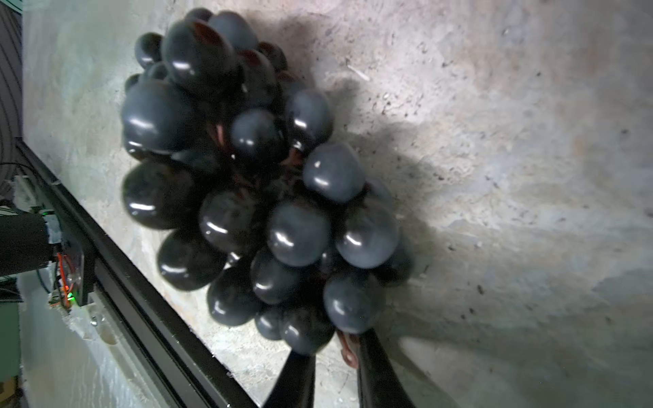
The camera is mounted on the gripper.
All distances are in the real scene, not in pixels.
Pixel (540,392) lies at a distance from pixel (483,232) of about 4.7 cm.
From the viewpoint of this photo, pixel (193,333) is 16.9 cm away.
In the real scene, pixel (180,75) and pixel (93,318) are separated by 32.2 cm, point to point.
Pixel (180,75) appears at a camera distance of 6.3 cm.
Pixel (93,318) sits 24.6 cm from the camera.
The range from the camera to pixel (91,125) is 23.7 cm.
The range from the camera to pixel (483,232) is 7.4 cm.
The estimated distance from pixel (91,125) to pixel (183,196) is 28.1 cm.
